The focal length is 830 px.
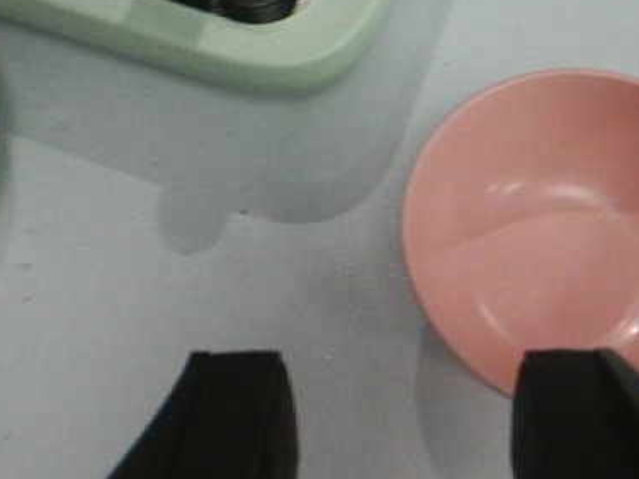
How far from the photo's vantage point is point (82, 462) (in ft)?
1.100

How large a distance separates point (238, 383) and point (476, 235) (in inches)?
9.58

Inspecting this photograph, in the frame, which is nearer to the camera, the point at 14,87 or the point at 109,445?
the point at 109,445

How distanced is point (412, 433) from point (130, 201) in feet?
0.513

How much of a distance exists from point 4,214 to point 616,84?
0.262 m

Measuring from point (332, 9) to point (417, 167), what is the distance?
78 mm

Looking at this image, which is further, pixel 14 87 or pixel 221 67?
pixel 14 87

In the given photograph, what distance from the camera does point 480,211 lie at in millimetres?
339

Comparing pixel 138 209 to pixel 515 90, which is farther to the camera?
pixel 138 209

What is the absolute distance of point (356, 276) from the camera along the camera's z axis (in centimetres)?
35.5

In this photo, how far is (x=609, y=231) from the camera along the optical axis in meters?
0.338

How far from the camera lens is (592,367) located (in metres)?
0.105

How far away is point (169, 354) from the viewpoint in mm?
348

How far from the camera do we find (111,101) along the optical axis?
1.284ft

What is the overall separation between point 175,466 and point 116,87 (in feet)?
1.067

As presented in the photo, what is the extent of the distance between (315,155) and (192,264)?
0.072 meters

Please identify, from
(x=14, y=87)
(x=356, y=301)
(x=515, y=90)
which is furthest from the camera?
(x=14, y=87)

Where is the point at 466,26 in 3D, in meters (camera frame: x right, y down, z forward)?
(0.071, -0.103, 0.395)

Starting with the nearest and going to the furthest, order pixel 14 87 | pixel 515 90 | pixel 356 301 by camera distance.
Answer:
pixel 515 90, pixel 356 301, pixel 14 87

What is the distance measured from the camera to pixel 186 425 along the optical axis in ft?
0.326

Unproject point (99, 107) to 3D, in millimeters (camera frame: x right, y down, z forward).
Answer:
(-100, -61, 390)

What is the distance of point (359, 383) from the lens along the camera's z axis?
1.110ft

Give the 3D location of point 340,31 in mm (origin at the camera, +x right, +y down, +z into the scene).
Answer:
(8, -82, 327)
